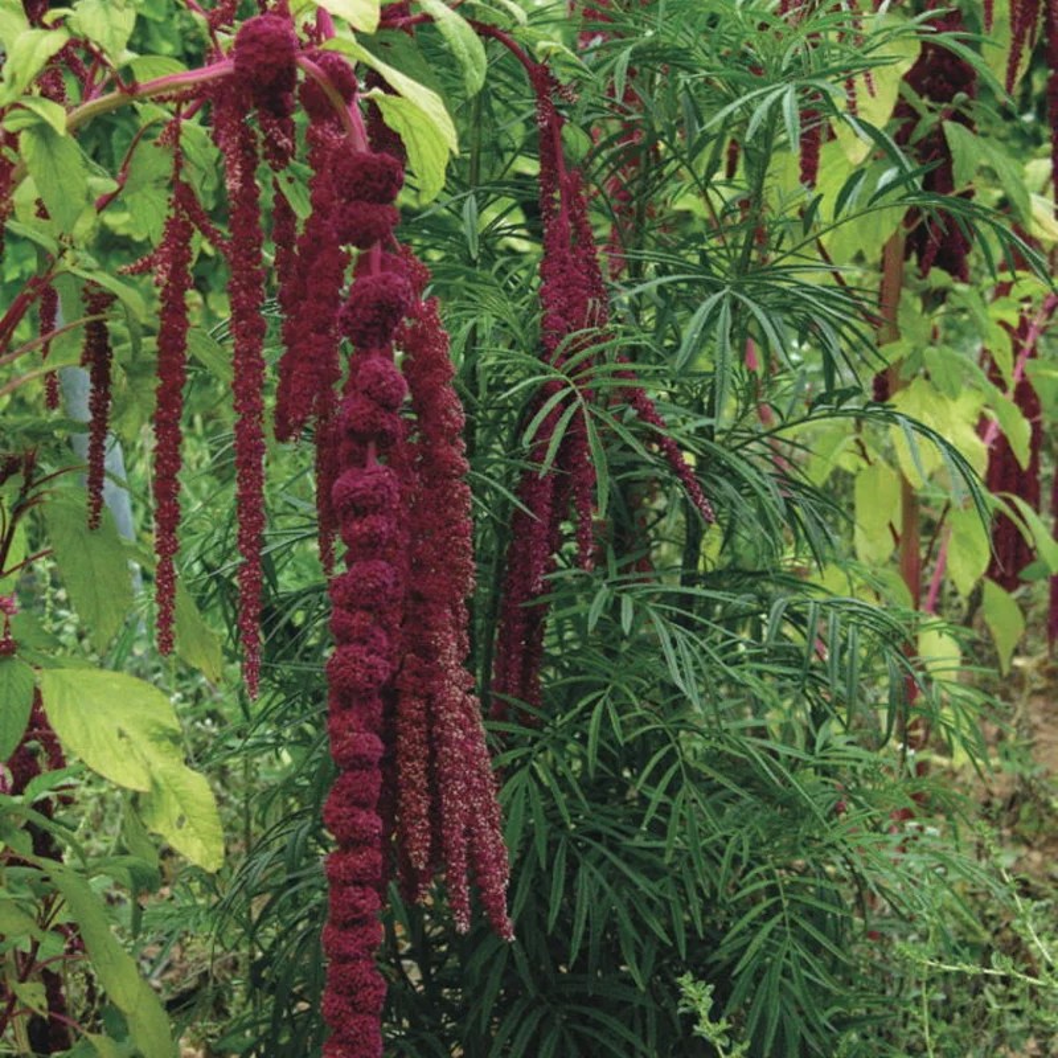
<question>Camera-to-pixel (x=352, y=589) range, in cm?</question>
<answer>111 centimeters</answer>
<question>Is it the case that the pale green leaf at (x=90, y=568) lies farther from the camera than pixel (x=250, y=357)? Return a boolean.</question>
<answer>true</answer>
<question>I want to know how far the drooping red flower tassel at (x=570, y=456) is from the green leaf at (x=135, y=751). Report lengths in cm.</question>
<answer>34 centimeters</answer>
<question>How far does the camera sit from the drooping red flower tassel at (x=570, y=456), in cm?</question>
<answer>147 centimeters</answer>
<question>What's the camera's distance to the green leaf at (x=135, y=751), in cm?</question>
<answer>140 centimeters</answer>
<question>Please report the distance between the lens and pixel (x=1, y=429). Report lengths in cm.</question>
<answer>156 centimeters</answer>
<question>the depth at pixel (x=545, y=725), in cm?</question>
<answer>176 centimeters</answer>
